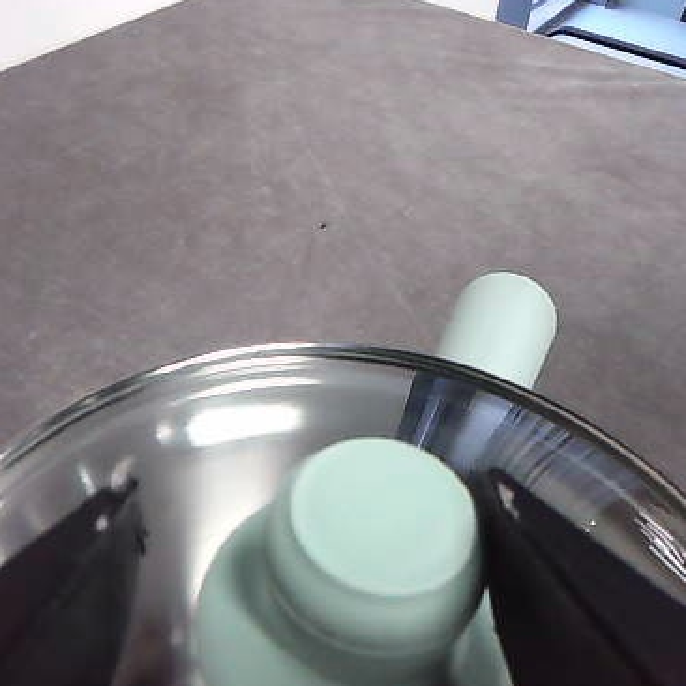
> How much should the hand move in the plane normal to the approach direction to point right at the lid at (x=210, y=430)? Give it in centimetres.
2.3 cm left, then 2.1 cm down
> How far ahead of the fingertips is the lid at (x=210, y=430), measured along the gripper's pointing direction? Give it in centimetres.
5.7 cm
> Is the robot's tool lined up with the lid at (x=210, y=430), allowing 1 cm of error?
no
